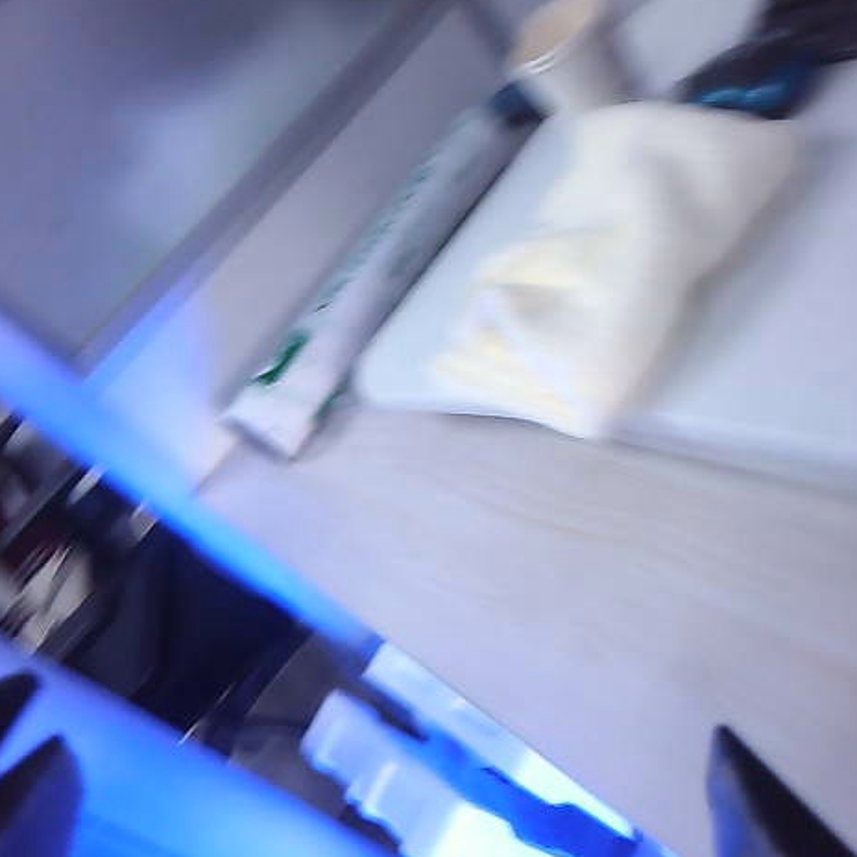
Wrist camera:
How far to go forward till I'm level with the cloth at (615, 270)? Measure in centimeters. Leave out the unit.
33.7

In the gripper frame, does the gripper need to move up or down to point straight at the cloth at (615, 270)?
down

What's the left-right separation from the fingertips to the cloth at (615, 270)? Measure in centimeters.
right by 7.2

